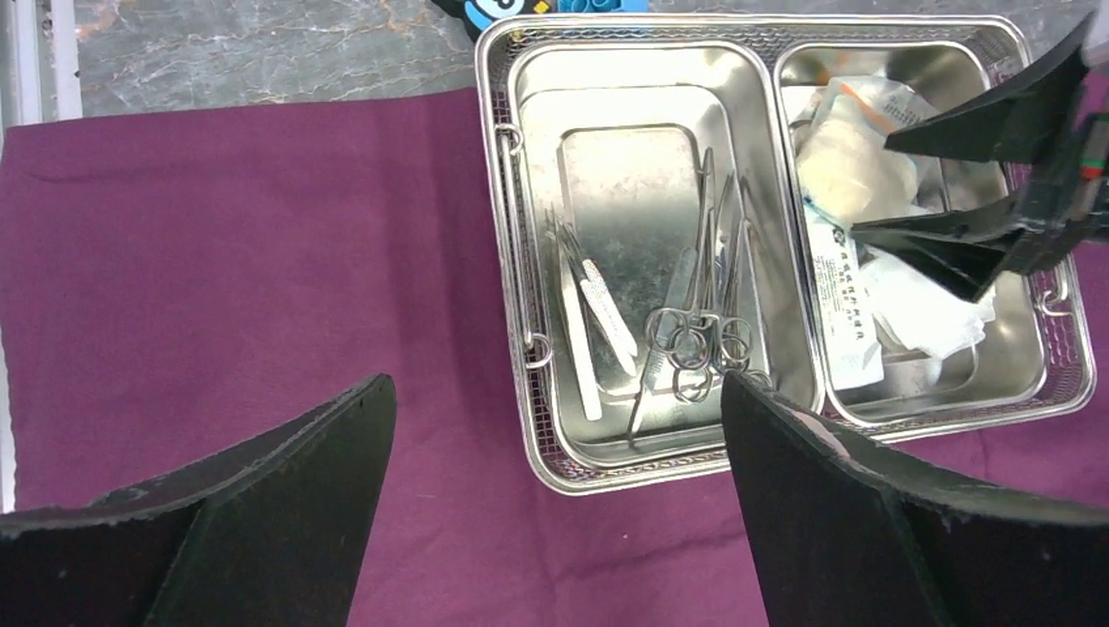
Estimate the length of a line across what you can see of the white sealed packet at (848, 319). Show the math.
True size ~ 11.0 cm
Edges: (834, 223), (859, 387)
Apparent size = sqrt((859 - 834)**2 + (387 - 223)**2) = 166 px
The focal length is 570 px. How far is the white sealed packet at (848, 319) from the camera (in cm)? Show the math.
Distance = focal length * true size / apparent size = 570 * 11.0 / 166 = 37.8 cm
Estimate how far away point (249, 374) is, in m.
0.316
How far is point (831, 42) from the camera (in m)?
0.346
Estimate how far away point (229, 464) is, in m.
0.088
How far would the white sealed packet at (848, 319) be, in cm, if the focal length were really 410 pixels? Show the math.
Distance = focal length * true size / apparent size = 410 * 11.0 / 166 = 27.2 cm
